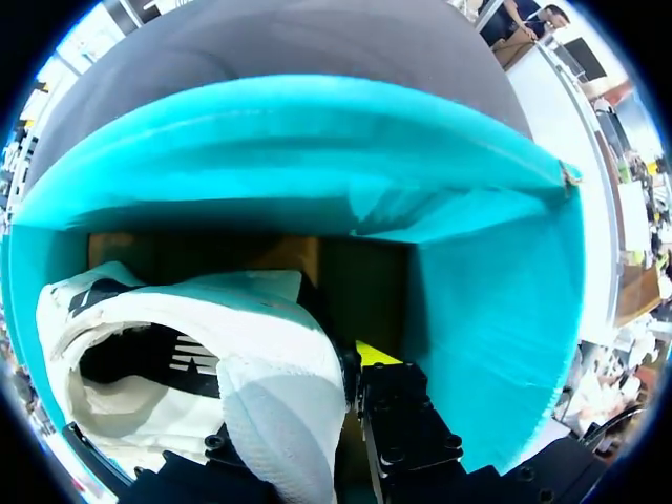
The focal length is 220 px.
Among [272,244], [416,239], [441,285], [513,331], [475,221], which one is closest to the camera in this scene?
[513,331]

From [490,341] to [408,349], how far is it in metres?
0.09

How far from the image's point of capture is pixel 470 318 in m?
0.09

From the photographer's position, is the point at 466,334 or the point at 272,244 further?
the point at 272,244

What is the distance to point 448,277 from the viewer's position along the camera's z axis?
10.7cm

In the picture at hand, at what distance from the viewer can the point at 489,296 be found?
73mm

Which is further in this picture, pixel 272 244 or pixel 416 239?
pixel 272 244

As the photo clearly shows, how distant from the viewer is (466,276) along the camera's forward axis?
91 millimetres

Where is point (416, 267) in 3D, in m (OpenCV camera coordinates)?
(0.057, 0.007, 0.148)

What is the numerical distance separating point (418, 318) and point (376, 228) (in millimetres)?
70

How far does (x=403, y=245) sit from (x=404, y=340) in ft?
0.24

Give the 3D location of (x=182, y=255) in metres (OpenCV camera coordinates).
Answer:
(-0.126, -0.001, 0.153)

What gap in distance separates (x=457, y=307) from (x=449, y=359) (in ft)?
0.09

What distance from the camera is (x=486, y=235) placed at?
7.7 centimetres

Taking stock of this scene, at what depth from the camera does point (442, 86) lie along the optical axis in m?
0.18

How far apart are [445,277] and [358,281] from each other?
6.7cm

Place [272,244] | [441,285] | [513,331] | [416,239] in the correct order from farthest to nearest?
[272,244] > [416,239] > [441,285] > [513,331]

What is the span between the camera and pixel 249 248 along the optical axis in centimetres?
15.8

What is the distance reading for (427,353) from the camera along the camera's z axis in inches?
4.72

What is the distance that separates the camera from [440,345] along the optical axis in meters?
0.11

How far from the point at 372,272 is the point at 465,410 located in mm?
113

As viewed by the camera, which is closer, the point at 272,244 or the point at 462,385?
the point at 462,385

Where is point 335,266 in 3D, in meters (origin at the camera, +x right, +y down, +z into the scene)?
(0.001, 0.007, 0.161)
